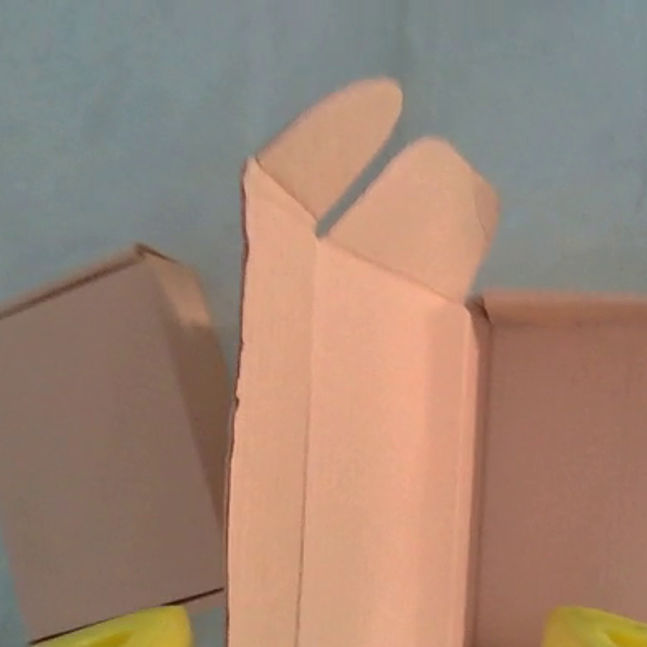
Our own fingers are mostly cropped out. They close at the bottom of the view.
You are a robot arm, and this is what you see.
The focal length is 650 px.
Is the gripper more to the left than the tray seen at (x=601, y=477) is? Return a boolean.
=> True
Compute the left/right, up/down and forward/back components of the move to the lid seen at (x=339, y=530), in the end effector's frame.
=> Left by 0.3 inches, down by 1.2 inches, forward by 2.6 inches
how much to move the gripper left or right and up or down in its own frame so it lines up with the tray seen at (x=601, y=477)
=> Right by 3.8 inches, down by 2.9 inches
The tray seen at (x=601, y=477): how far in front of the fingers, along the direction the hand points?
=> 6.1 inches
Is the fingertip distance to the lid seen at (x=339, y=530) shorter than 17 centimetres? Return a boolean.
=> True
